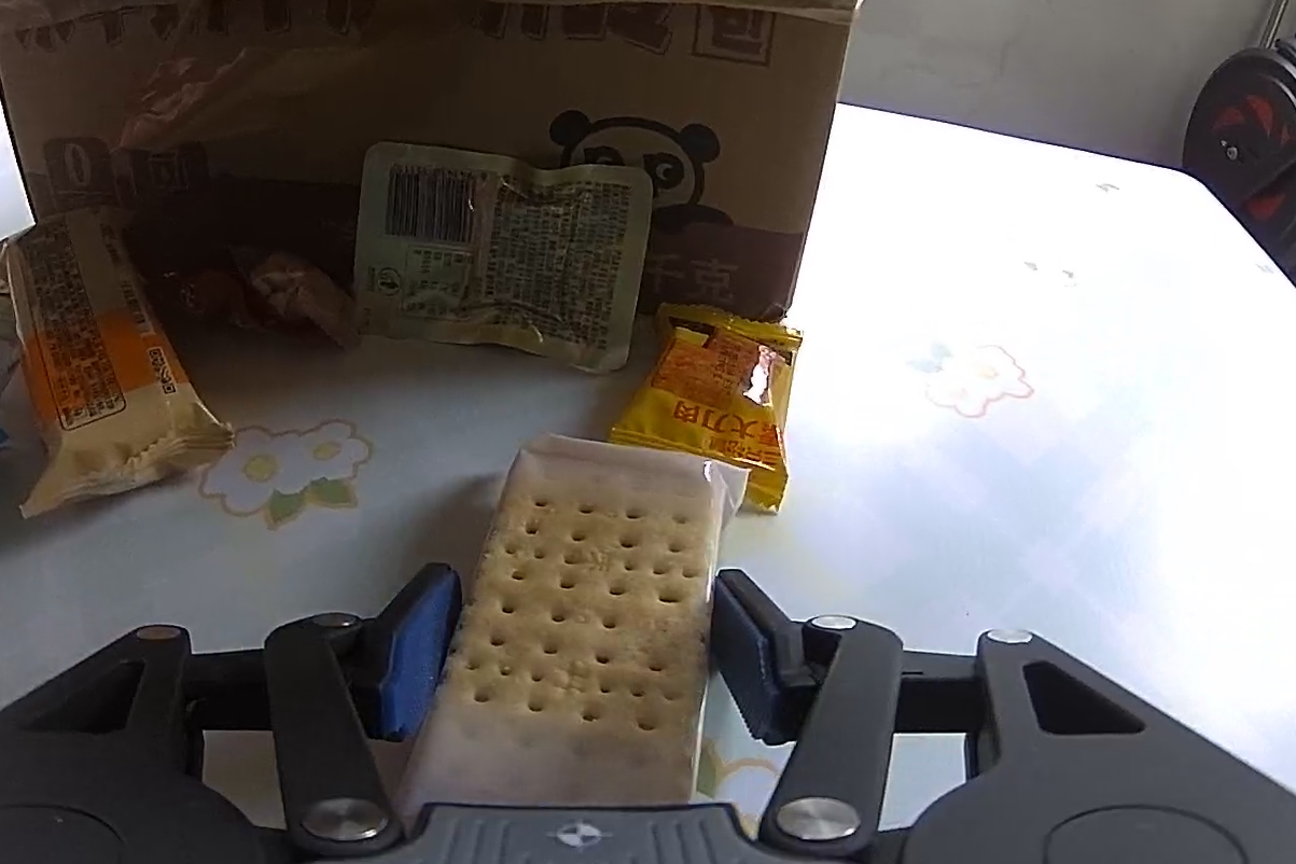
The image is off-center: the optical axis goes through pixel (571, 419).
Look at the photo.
**Question:** Assuming the axes x right, y forward, z up, what is the location of the orange-and-cream bar in centimeters relative to the camera?
**Answer:** (-12.3, 17.8, 0.9)

**Question:** Can you work out the 3D position of the cracker pack relative to the camera? Please use x right, y forward, z up and give the numbers in centimeters.
**Answer:** (0.3, 12.3, -3.7)

**Question:** I need the 3D location of the pale label-covered pouch in the camera's coordinate frame (x right, y forward, z up). What is it in centimeters?
**Answer:** (-2.2, 22.7, 4.0)

**Question:** Locate the yellow packet in 3D relative to the camera. Output x, y, z in centimeters, where the axes are x right, y forward, z up.
**Answer:** (3.5, 20.5, -0.1)

